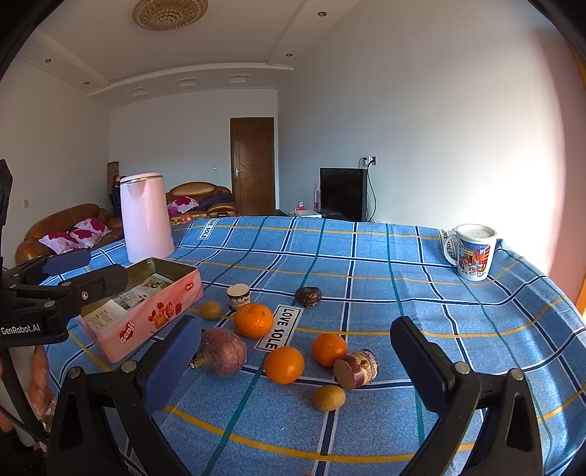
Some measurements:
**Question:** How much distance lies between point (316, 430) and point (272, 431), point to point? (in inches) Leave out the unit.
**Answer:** 1.4

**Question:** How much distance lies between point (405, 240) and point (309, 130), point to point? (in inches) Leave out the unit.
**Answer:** 111.3

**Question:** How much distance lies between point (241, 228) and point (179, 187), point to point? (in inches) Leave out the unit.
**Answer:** 145.3

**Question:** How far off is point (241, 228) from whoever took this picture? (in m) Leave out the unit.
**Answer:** 0.591

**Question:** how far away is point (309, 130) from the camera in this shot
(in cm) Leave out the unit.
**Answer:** 289.2

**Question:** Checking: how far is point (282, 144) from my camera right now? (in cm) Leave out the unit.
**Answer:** 412.7

